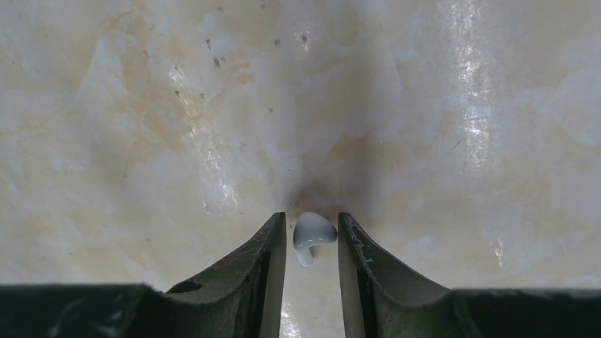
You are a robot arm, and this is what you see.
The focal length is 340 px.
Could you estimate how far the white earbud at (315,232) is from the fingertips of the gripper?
0.006 meters.
